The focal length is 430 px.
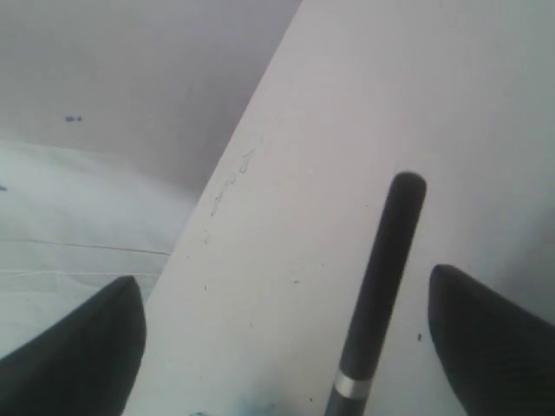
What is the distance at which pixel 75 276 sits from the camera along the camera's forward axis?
1.746ft

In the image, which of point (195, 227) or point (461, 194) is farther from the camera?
point (195, 227)

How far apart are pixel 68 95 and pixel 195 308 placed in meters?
0.195

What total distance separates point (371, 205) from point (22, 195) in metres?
0.372

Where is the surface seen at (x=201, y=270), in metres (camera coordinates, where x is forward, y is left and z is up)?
(0.317, 0.056, -0.060)

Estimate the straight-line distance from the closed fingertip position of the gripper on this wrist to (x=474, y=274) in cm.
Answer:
5.8

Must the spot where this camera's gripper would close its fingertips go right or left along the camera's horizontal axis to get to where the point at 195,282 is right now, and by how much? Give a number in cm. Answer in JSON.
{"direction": "left", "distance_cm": 6.3}

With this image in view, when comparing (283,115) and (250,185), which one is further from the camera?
(250,185)

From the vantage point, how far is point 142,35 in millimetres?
325

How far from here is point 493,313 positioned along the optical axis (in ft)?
0.291

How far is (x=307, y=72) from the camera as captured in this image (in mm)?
226

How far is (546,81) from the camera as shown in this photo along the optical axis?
11.7 centimetres

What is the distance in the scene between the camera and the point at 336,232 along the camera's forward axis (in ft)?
0.610

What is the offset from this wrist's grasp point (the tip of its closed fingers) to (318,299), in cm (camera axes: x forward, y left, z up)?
(7.0, -1.7, -1.5)

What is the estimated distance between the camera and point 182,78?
35.8cm

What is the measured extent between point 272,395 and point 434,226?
0.410 ft

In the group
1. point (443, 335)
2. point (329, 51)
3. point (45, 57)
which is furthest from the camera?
point (45, 57)

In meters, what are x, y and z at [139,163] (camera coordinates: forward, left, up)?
(0.403, 0.129, 0.025)

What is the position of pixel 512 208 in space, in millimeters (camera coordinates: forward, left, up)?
(120, -66, -5)

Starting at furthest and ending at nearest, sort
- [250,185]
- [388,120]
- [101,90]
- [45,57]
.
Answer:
1. [101,90]
2. [45,57]
3. [250,185]
4. [388,120]

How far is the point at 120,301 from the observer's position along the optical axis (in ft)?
0.346

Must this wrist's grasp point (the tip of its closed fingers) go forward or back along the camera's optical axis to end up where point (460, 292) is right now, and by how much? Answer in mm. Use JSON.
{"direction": "back", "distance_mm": 20}

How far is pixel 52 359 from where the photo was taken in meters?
0.079

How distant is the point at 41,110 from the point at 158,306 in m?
0.195

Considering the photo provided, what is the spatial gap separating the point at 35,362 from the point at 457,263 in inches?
4.46

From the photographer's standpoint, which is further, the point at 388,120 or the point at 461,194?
the point at 388,120

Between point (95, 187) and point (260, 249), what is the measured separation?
24.5cm
